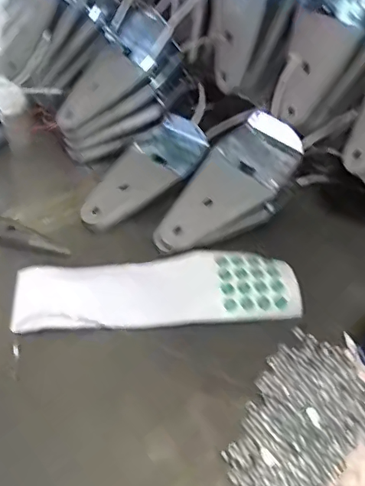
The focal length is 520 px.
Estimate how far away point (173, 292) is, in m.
0.402
